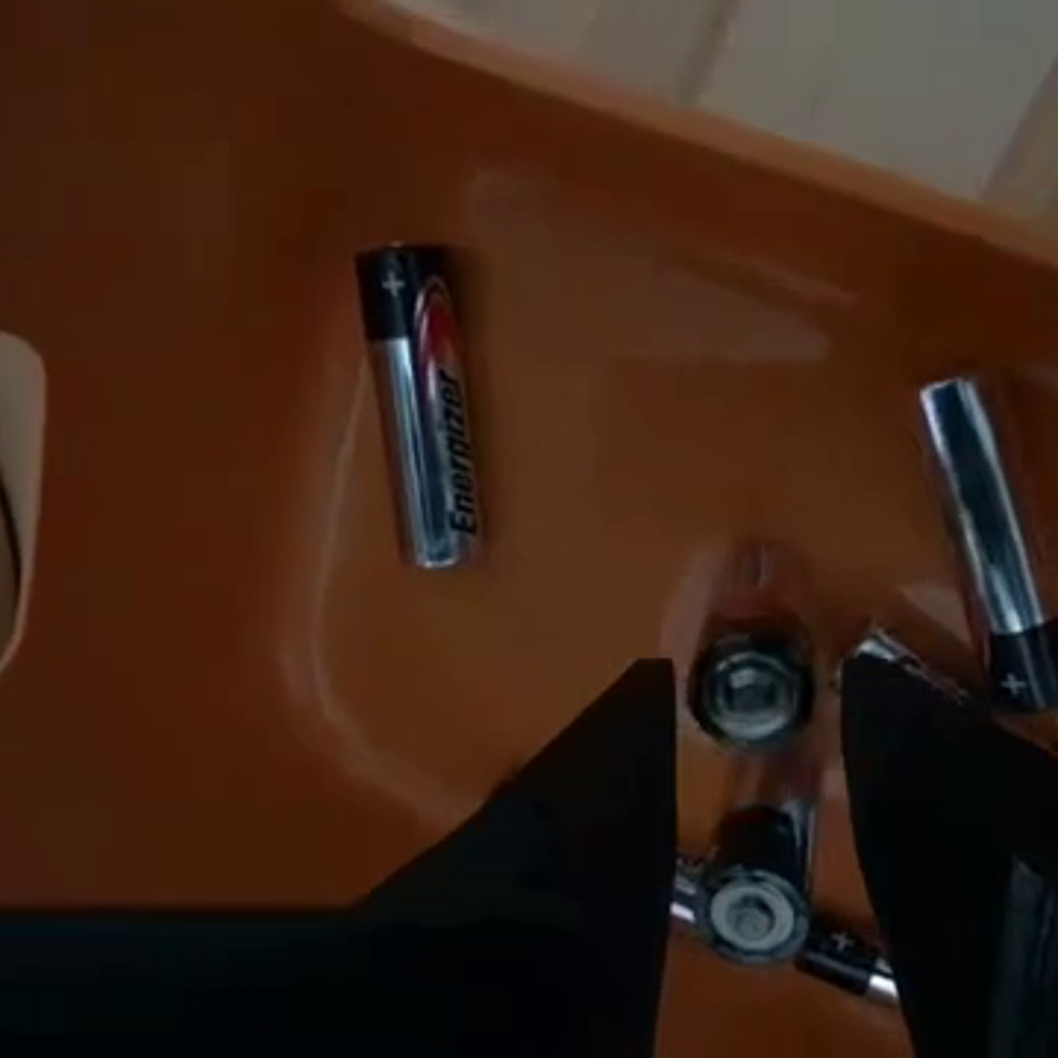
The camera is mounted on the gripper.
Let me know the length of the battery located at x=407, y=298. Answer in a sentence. Tip to tip, the battery located at x=407, y=298 measures about 0.049 m.
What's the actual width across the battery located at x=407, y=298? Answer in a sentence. The span of the battery located at x=407, y=298 from edge to edge is 0.013 m.
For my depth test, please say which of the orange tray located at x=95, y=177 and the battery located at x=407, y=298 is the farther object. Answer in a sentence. Seen from the camera, of the orange tray located at x=95, y=177 and the battery located at x=407, y=298 the further one is the battery.
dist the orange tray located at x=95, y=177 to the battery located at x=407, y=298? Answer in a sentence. The battery located at x=407, y=298 lies at a distance from the orange tray located at x=95, y=177 of about 0.046 m.
